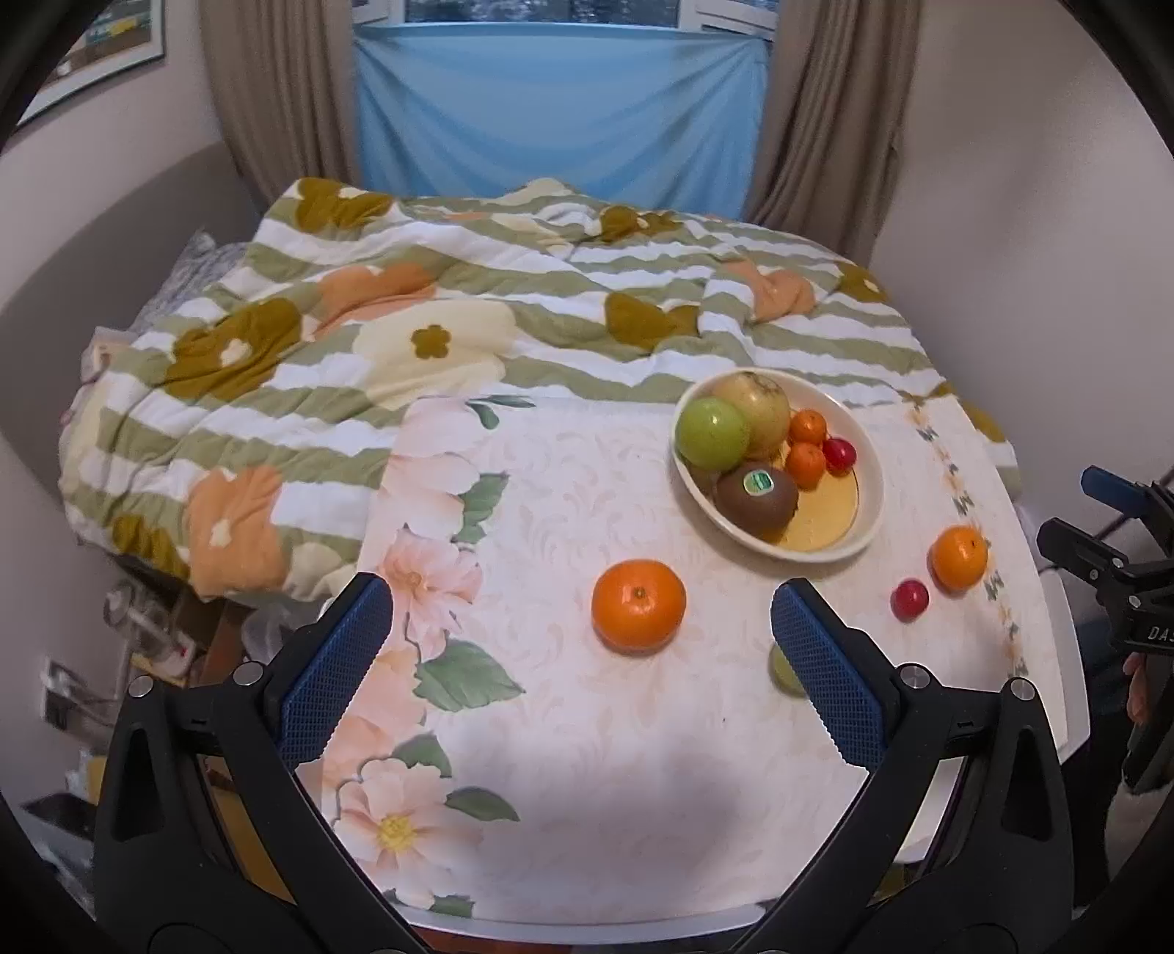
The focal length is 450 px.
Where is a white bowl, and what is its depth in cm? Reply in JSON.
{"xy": [870, 478], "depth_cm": 34.6}
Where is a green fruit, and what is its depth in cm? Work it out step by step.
Location: (711, 428)
Opposite edges: (677, 423), (747, 446)
Span in pixels = √((747 − 677)² + (446 − 423)²) = 74 px
True span ≈ 5.4 cm
Depth = focal length × true span / span in pixels = 450 × 5.4 / 74 = 32.8 cm
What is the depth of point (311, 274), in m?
0.784
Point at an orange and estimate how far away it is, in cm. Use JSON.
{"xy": [637, 601], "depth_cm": 25.3}
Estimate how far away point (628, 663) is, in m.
0.269
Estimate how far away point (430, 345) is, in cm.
70.5
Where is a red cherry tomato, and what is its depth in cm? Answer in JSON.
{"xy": [837, 452], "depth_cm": 35.7}
